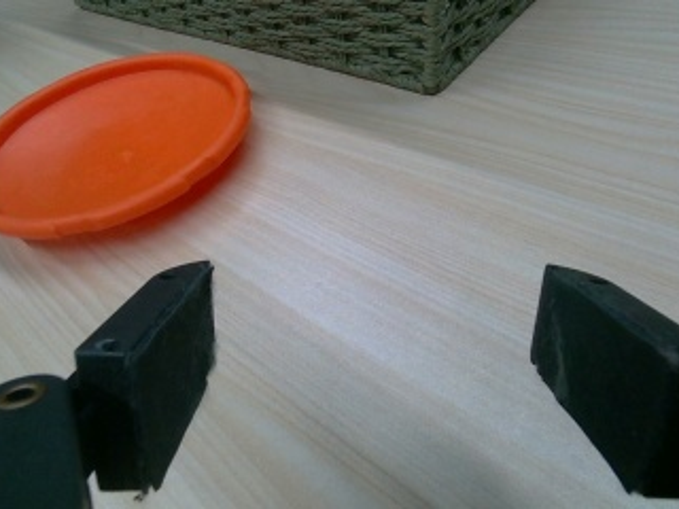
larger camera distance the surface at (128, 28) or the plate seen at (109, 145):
surface at (128, 28)
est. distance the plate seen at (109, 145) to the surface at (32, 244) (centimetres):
7
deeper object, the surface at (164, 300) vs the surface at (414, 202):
surface at (414, 202)
